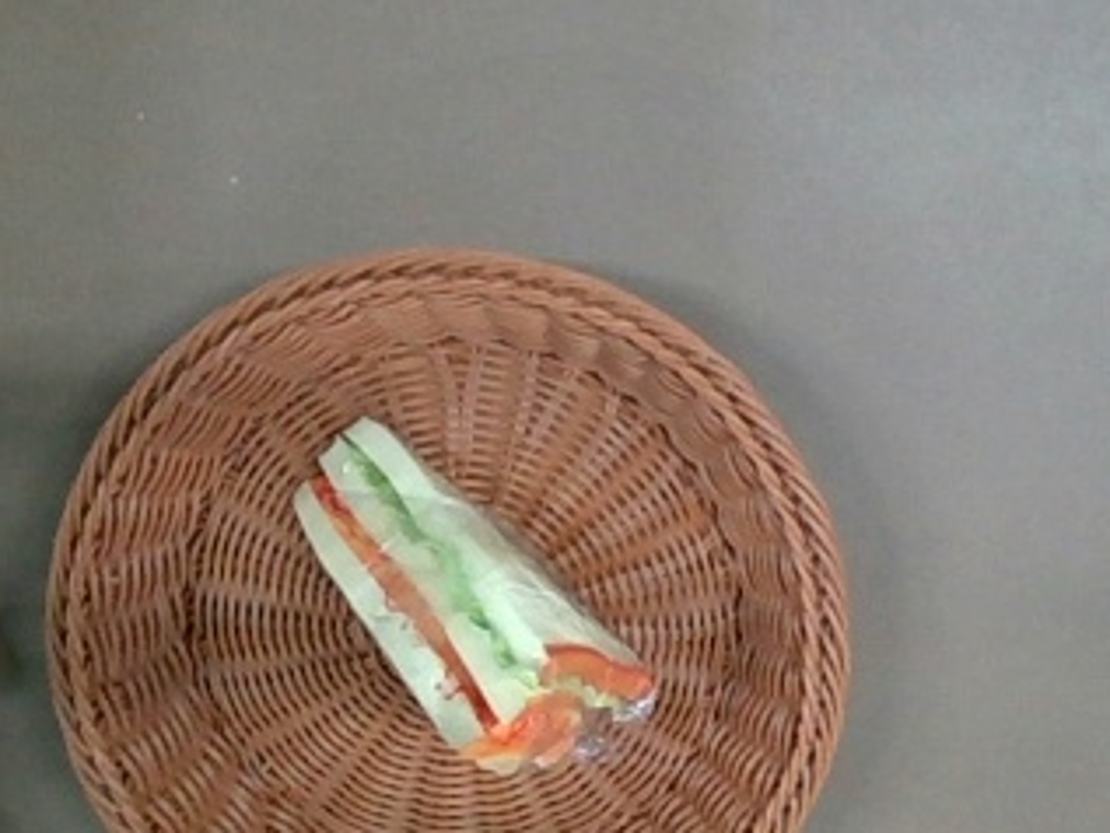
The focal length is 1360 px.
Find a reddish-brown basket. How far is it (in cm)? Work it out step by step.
Location: (257, 757)
Opposite edges: (50, 633), (845, 633)
Apparent size = 845 - 50 = 795 px
Actual size ~ 28.9 cm
Distance from the camera = focal length * actual size / apparent size = 1360 * 28.9 / 795 = 49.4 cm
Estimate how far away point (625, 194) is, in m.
0.522
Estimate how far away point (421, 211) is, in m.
0.523
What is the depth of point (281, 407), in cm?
52.1
